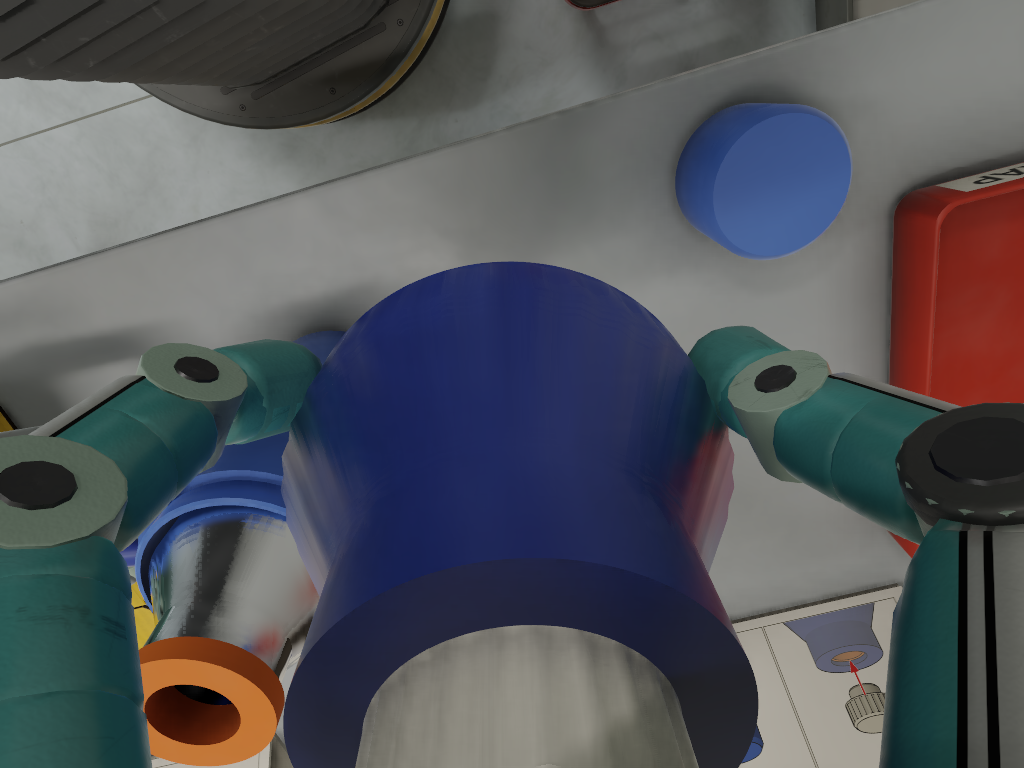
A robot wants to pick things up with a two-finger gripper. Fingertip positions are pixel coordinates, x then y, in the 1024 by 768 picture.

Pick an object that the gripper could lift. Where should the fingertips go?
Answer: [[716, 262], [794, 84]]

